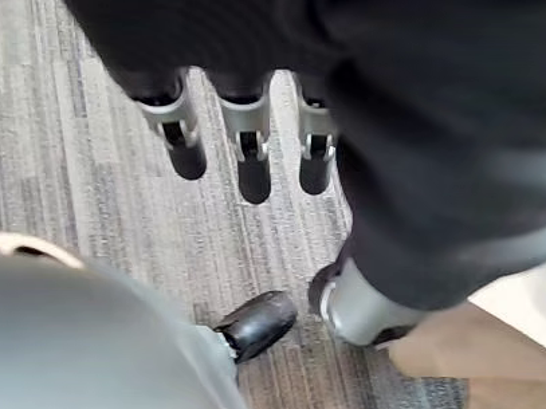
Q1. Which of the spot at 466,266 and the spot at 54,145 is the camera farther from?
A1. the spot at 54,145

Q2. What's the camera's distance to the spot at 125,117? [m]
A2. 0.622 m

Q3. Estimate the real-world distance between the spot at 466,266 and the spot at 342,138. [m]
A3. 0.036 m

